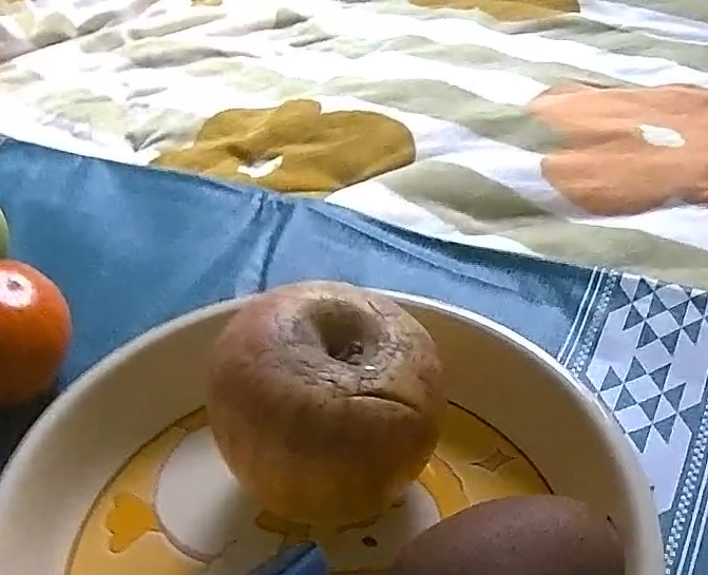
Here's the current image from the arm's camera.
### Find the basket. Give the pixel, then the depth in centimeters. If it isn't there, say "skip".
skip

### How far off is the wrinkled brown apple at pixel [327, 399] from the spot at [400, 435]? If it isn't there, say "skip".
Just about 2.2 cm.

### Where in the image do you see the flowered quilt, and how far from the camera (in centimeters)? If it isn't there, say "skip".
[644, 66], 87.9 cm

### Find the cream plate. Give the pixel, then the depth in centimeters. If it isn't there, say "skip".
[0, 520], 21.8 cm

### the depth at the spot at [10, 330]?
I'd estimate 27.9 cm.

